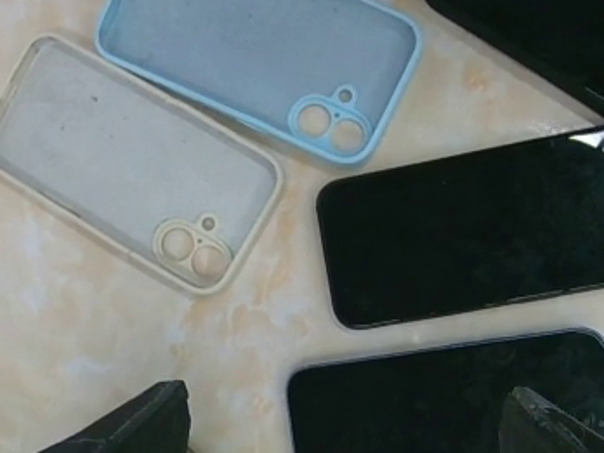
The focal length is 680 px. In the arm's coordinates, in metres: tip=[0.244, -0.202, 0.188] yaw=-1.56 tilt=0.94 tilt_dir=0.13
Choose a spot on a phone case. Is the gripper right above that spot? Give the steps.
Phone case: pixel (224, 23)
Spot straight below the gripper: (399, 380)
Error right in the picture: about -0.083 m
Error up in the picture: about 0.172 m
Picture right, in the arm's axes = (cos(yaw), sin(yaw)) = (cos(-1.56), sin(-1.56)) = (0.011, -1.000)
Picture up, in the arm's axes = (-sin(yaw), cos(yaw)) = (1.000, 0.011)
Move = error right * picture right + error up * picture up = -0.083 * (0.011, -1.000) + 0.172 * (1.000, 0.011) = (0.171, 0.085) m
Goal = tip + move = (0.244, -0.202) + (0.171, 0.085) = (0.415, -0.117) m
Length of the move = sqrt(0.171^2 + 0.085^2) = 0.191 m
Lined up (within 0.02 m)? 0.191 >= 0.02, so no
